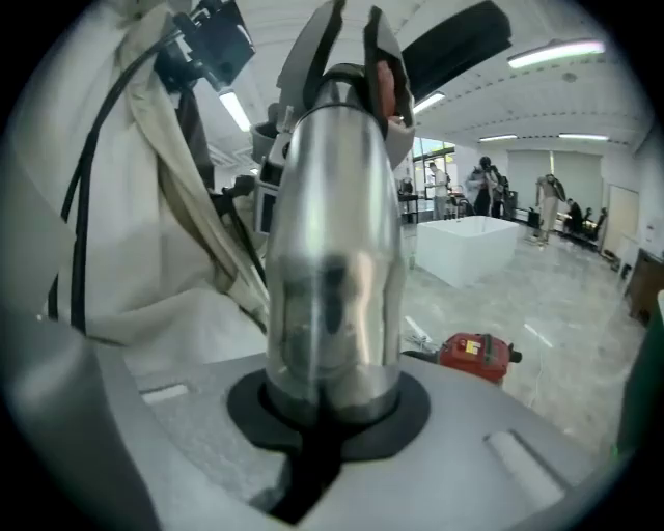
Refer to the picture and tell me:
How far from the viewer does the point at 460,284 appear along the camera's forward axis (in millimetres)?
1392

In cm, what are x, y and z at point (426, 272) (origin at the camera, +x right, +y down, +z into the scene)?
(118.9, 10.1, 180.7)

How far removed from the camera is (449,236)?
1.377m

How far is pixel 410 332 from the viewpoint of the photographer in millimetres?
1082

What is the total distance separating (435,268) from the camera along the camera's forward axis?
1676 mm

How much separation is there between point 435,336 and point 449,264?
861 mm

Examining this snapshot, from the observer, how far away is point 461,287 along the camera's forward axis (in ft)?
4.589

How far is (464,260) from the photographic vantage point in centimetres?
129.2

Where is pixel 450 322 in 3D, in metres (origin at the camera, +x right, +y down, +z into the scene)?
(0.964, 0.475, 1.061)

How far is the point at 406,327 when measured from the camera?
1.140m

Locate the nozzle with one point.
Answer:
(457, 37)

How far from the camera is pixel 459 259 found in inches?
51.78
